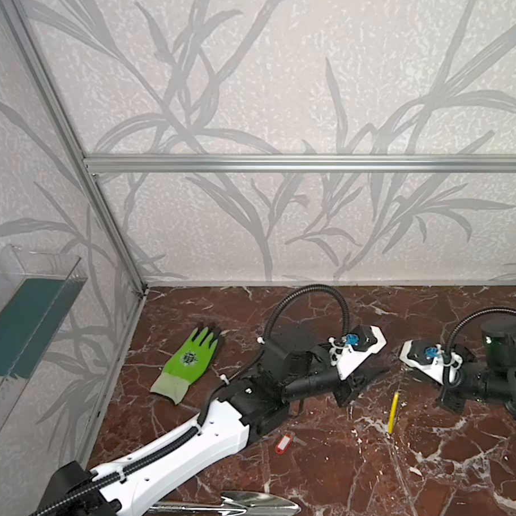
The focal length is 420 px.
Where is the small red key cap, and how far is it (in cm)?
(287, 441), 92.6 cm
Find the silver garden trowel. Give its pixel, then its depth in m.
(234, 508), 0.837 m
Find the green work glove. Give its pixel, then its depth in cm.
(189, 362), 104.8 cm
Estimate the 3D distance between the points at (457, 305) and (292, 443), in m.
0.62
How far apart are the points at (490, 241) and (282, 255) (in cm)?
59.3
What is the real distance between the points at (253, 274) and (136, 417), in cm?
52.0
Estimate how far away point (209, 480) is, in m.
0.88
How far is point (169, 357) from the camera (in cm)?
106.2
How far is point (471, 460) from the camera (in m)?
0.90
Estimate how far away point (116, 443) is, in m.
0.93
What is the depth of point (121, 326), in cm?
119.6
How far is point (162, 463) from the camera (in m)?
0.47
